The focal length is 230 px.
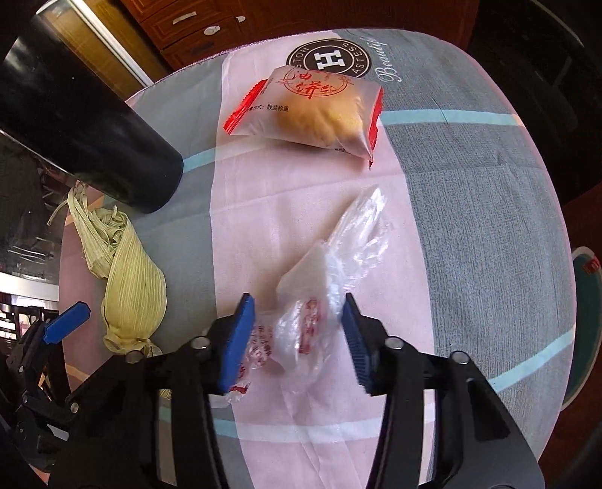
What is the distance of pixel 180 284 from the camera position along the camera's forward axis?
148mm

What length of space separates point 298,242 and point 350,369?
0.082 m

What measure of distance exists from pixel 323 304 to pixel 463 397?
0.076m

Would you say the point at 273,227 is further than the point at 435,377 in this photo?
Yes

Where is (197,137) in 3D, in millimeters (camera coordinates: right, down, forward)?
(-90, -94, 179)

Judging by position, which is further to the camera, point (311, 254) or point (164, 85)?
point (164, 85)

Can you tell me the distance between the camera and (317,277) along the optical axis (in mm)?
110

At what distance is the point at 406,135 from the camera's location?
0.469ft

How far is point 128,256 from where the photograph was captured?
5.10 inches

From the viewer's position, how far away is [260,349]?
0.370ft

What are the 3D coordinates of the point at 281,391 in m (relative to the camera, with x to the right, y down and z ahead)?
(-0.010, 0.091, 0.120)

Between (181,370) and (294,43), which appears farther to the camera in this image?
(294,43)

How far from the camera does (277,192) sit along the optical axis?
0.149 m

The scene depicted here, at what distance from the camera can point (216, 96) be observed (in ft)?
0.613

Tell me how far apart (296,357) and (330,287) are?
4.1cm

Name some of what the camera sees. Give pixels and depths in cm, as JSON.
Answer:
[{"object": "sealed pastry packet", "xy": [316, 111], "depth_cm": 12.5}]

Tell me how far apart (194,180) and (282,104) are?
0.091m

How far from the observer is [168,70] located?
0.838 metres
